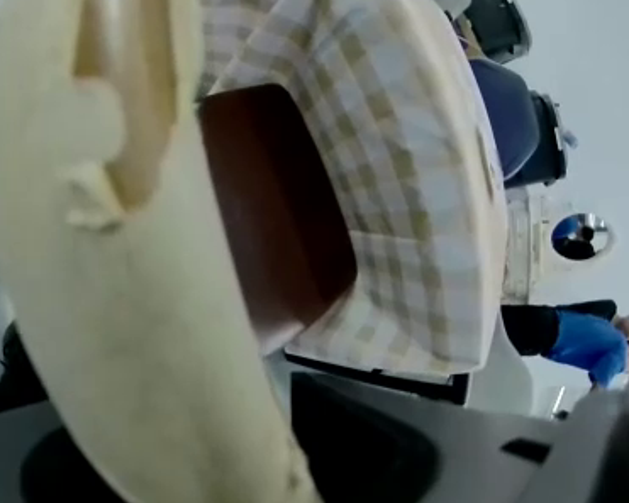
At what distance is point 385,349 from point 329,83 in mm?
411

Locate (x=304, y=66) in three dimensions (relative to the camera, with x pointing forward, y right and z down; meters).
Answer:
(0.293, 0.000, -0.237)

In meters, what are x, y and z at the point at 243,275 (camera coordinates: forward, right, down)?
(0.328, -0.093, 0.032)

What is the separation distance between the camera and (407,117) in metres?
0.267

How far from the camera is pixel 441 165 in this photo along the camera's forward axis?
272 mm

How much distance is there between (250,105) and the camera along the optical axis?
1.099ft

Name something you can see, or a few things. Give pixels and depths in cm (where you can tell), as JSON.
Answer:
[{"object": "plush banana", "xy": [119, 243]}, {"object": "seat", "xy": [282, 207], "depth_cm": 36.5}, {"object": "cloth", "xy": [409, 141], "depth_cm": 28.0}]

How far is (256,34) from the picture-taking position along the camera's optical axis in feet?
0.944

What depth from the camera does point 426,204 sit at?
303mm

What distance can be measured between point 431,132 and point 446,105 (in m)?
0.032

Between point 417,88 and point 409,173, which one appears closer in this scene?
point 417,88

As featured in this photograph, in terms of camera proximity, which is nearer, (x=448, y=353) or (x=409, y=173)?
(x=409, y=173)

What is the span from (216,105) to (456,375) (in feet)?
2.122

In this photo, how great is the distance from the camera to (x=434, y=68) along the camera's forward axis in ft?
0.761

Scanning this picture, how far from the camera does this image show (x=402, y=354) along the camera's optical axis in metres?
0.420

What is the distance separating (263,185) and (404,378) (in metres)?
0.556

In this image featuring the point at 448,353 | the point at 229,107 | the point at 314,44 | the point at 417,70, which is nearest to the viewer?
the point at 417,70

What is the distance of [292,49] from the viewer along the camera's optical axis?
0.285 m
